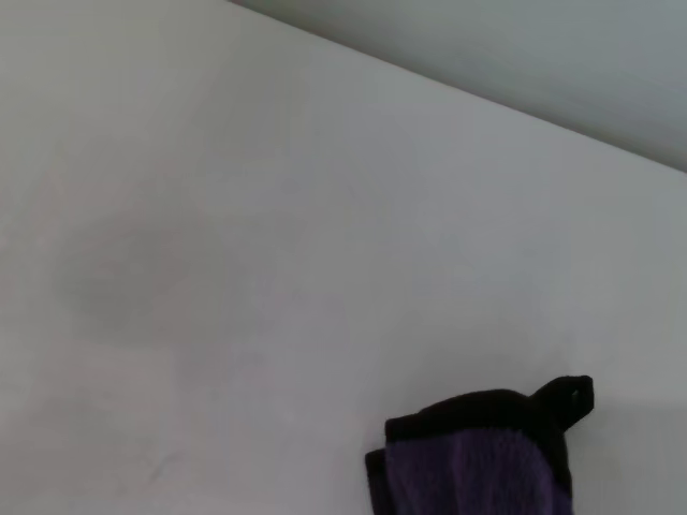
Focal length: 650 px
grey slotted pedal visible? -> No
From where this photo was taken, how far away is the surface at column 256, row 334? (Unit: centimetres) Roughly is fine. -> 27 cm
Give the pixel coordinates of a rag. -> column 473, row 461
